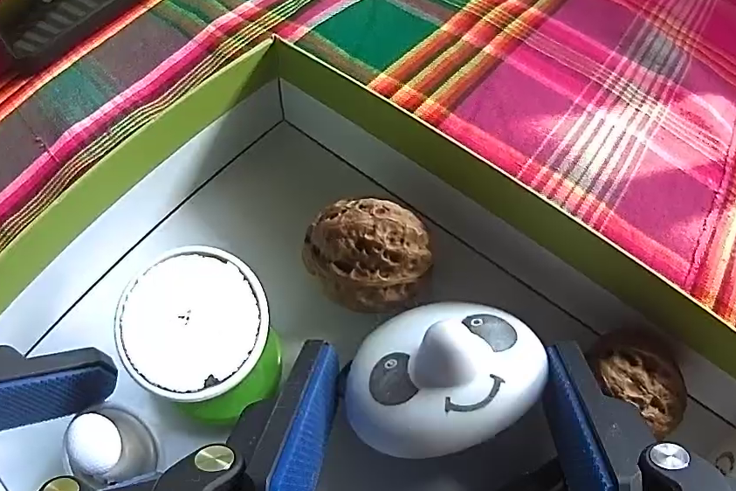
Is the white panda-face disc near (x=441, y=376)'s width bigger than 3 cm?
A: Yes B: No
A: Yes
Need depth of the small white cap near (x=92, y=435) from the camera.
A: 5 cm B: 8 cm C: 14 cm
B: 8 cm
